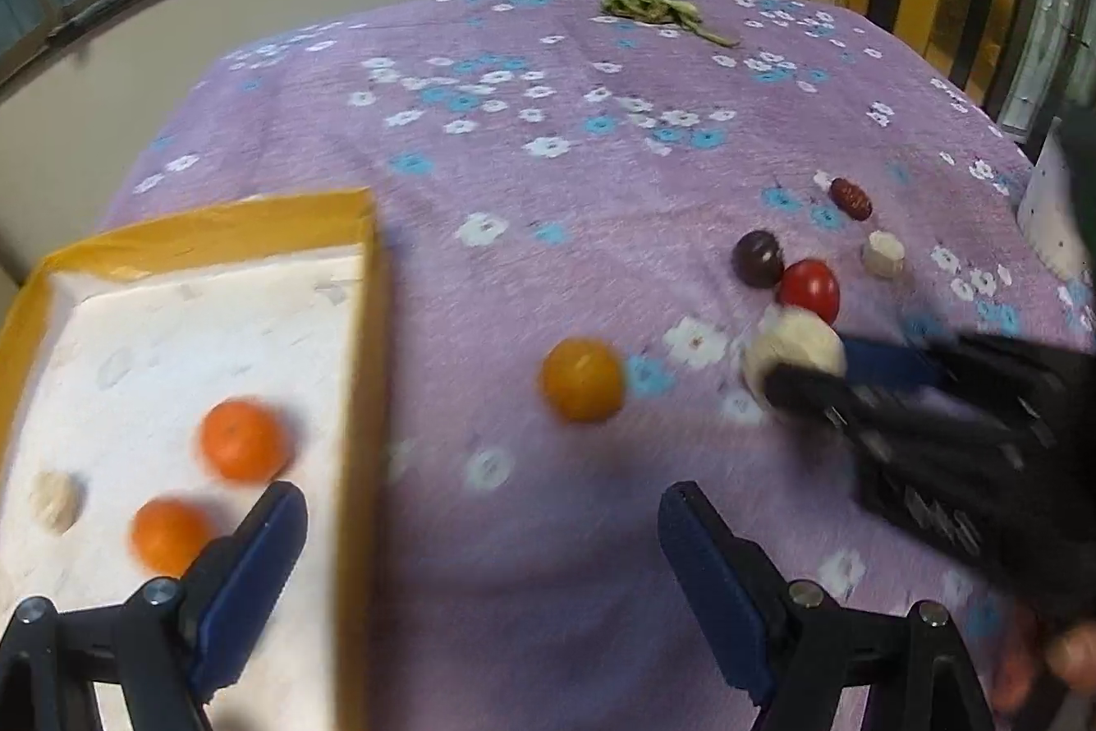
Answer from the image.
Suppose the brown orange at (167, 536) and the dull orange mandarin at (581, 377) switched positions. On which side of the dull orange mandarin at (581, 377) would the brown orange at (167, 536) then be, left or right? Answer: right
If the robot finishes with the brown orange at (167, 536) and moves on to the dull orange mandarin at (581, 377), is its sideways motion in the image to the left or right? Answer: right
